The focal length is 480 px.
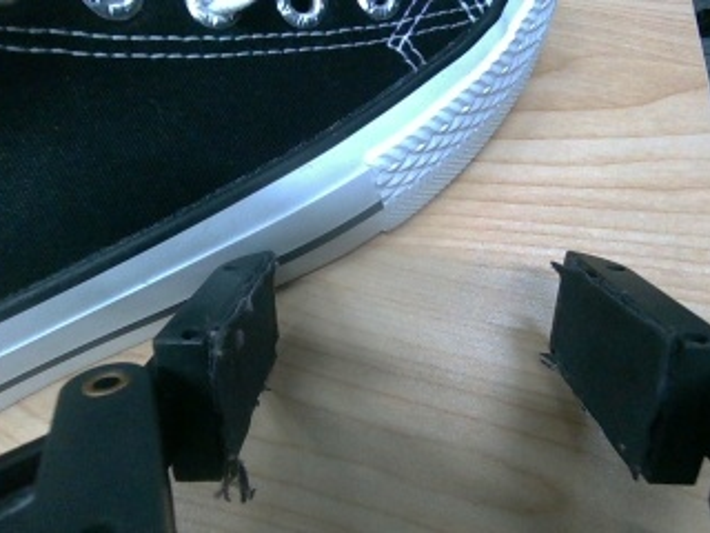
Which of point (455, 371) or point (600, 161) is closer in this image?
point (455, 371)

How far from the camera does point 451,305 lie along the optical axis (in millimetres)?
117

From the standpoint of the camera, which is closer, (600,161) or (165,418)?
(165,418)

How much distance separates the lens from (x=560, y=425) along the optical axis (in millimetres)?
104

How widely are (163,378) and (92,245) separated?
3.4cm

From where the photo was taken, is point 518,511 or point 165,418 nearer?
point 165,418

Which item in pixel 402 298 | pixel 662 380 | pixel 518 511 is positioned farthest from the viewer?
pixel 402 298

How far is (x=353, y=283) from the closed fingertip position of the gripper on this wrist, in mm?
15

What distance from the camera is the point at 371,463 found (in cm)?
10.2

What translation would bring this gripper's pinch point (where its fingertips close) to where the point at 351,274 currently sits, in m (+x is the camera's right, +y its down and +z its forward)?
(-0.013, -0.004, 0.010)

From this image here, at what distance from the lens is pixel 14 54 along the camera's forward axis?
0.073 metres

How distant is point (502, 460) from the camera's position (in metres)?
0.101

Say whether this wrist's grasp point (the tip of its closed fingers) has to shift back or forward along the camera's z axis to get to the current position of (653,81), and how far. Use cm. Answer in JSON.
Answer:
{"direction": "forward", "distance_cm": 3.6}

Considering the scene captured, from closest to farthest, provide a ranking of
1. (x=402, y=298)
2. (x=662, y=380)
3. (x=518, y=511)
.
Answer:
(x=662, y=380) < (x=518, y=511) < (x=402, y=298)

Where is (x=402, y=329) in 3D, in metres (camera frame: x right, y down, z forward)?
(0.011, 0.015, 0.115)

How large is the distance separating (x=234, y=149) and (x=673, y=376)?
0.081 metres

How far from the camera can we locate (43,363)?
0.100 meters

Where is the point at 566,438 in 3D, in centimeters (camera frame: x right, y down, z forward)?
(4.6, 3.7, 10.3)

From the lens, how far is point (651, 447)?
67 millimetres

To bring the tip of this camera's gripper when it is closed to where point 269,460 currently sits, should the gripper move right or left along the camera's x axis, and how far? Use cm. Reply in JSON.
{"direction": "left", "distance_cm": 3.0}

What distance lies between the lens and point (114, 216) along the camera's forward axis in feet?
0.287

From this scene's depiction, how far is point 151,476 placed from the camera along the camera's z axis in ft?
0.169

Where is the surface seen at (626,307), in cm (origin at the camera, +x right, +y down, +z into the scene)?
(4.1, 0.6, 7.1)

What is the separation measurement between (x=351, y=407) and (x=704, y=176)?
115mm

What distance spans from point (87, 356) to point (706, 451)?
4.52 inches

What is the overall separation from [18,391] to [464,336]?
0.099 metres

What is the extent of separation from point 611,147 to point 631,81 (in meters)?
0.030
